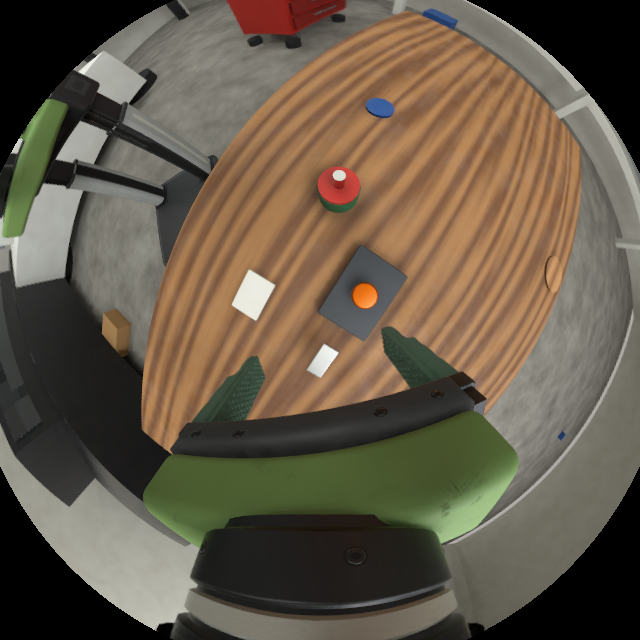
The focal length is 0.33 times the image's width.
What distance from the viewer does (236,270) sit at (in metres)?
0.378

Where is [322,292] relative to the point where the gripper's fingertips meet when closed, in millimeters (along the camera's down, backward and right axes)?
(-80, -194, 4)

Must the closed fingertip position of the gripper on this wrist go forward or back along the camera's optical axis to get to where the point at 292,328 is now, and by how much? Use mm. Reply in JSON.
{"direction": "forward", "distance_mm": 215}

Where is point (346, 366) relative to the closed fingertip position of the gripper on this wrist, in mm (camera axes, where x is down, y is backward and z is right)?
(61, -226, 51)

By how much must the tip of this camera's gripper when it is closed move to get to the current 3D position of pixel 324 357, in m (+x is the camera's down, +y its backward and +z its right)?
(0.032, -0.169, 0.007)

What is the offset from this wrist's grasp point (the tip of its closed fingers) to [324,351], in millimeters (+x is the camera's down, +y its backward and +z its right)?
(22, -166, 7)

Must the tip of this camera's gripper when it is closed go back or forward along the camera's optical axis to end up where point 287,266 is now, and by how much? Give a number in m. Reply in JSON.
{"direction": "forward", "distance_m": 0.187}

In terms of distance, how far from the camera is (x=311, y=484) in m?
0.040

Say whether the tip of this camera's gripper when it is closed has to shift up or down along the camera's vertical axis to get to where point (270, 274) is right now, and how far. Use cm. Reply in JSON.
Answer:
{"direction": "up", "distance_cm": 11.4}

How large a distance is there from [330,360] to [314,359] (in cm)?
2.7

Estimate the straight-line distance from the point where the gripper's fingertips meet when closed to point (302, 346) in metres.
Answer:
0.226

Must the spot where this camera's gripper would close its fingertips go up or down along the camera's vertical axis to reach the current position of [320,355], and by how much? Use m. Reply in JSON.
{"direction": "down", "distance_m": 0.029}

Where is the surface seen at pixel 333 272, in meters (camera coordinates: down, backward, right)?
(-0.084, -0.367, 0.024)

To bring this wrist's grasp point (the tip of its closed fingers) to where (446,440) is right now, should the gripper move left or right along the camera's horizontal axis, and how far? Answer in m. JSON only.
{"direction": "right", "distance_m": 0.031}

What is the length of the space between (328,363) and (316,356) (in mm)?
24

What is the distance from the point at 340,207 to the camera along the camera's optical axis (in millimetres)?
306

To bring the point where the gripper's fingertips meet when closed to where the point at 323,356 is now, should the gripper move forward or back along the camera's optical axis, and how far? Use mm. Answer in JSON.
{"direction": "forward", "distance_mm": 168}

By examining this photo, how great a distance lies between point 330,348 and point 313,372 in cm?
5.4

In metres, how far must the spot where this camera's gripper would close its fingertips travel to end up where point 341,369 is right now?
0.242

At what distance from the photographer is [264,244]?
0.363 m
